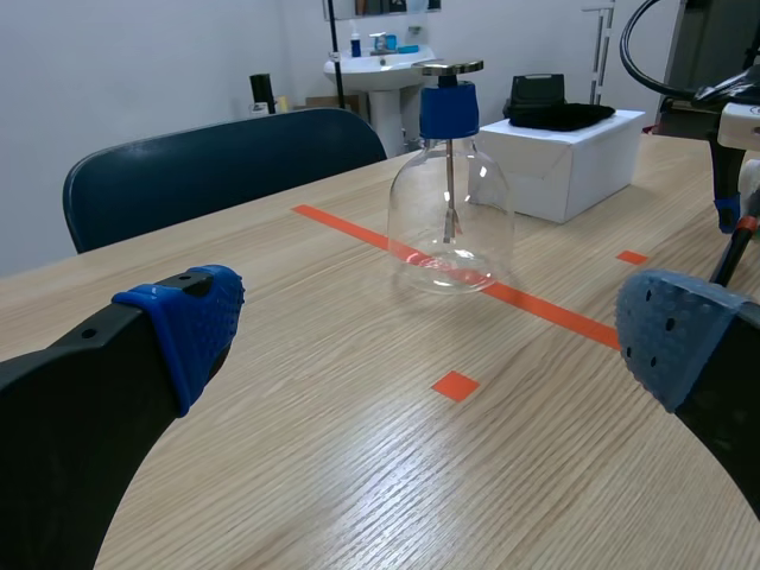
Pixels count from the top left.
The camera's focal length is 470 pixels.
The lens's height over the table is 0.18 m.
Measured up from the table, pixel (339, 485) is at 0.00 m.
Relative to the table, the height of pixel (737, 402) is 0.12 m.
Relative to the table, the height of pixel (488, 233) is 0.05 m.
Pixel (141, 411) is 0.12 m above the table.
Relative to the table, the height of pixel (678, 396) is 0.12 m.
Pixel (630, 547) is 0.00 m above the table.
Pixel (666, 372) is 0.12 m above the table.
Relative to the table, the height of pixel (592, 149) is 0.06 m.
